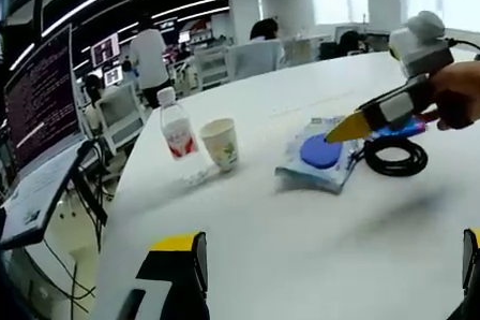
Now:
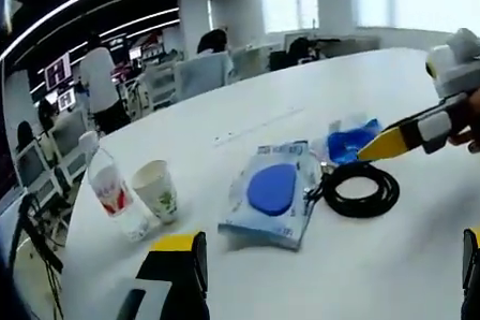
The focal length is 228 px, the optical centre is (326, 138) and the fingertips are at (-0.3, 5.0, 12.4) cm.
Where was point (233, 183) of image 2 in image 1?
[288, 143]
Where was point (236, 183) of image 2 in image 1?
[291, 143]
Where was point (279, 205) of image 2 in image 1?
[326, 161]
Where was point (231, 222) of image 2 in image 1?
[287, 168]
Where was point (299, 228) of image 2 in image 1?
[342, 178]
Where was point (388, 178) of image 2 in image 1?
[419, 149]
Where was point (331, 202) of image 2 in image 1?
[371, 163]
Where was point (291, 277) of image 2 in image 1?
[332, 218]
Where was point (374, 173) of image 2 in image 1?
[407, 145]
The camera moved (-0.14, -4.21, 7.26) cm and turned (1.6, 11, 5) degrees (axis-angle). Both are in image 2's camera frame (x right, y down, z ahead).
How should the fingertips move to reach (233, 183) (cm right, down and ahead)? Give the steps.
In image 1: (288, 143)
Lens distortion: too large to triangulate
Depth ~ 34.0 cm
Right of the camera ~ -15.2 cm
Down from the camera ~ 7.2 cm
From the fingertips = (right, down, depth) - fingertips = (-15.2, 7.2, 34.0) - (-0.3, 5.0, 12.4) = (-14.9, 2.2, 21.6) cm
Between the fingers? no
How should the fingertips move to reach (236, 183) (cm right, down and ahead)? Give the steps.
In image 1: (291, 143)
Lens distortion: too large to triangulate
Depth ~ 34.2 cm
Right of the camera ~ -14.7 cm
Down from the camera ~ 7.3 cm
From the fingertips = (right, down, depth) - fingertips = (-14.7, 7.3, 34.2) - (-0.3, 5.0, 12.4) = (-14.4, 2.3, 21.8) cm
Between the fingers? no
